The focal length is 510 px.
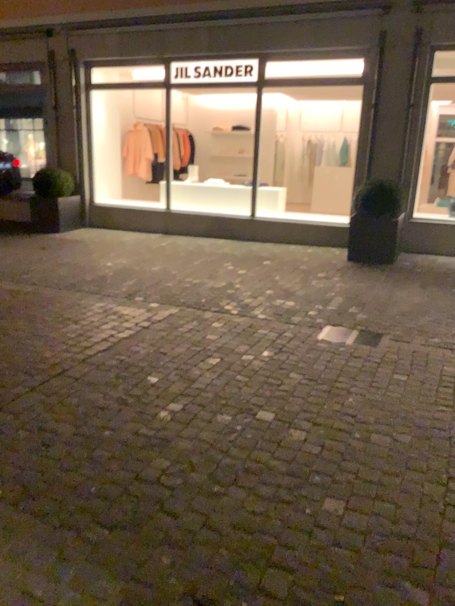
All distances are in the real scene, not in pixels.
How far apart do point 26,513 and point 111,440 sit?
0.57 metres

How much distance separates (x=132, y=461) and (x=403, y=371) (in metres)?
1.96

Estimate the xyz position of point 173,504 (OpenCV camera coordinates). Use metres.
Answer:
(-0.22, 0.86, 2.09)

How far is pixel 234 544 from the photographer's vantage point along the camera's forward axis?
6.21 ft

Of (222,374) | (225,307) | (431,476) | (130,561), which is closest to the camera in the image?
(130,561)

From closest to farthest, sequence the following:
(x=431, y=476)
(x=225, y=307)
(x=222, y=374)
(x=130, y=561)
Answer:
1. (x=130, y=561)
2. (x=431, y=476)
3. (x=222, y=374)
4. (x=225, y=307)

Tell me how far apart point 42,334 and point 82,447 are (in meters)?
1.73

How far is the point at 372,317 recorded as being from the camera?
4.59 m

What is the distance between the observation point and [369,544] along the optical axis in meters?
1.90

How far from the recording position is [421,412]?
2.85 m

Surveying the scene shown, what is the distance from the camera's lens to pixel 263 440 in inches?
100

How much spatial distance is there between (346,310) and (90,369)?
251 centimetres

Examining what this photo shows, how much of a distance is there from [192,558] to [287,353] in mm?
2045

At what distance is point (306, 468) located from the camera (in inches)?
91.7

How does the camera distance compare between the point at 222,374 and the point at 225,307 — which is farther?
the point at 225,307

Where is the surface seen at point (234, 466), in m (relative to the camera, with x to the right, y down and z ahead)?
(0.04, 0.78, 2.34)

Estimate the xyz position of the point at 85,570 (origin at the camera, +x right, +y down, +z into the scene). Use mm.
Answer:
(-491, 954, 1763)

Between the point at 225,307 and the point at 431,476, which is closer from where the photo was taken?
the point at 431,476

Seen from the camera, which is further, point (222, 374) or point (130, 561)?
point (222, 374)

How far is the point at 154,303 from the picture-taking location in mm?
4848

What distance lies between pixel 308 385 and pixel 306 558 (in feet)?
4.62

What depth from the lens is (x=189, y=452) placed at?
244 cm

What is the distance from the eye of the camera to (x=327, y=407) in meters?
2.89
